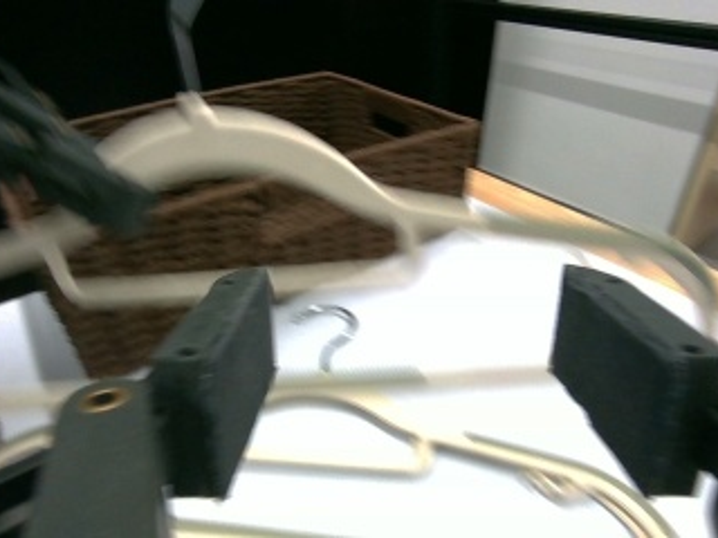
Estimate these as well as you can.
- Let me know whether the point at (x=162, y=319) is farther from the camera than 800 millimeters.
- no
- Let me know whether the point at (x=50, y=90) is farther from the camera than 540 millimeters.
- yes
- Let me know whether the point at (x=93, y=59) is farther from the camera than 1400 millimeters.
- no
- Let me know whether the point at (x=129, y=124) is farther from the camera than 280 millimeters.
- yes
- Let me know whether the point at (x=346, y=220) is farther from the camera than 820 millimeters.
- no
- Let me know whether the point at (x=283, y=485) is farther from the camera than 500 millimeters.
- no
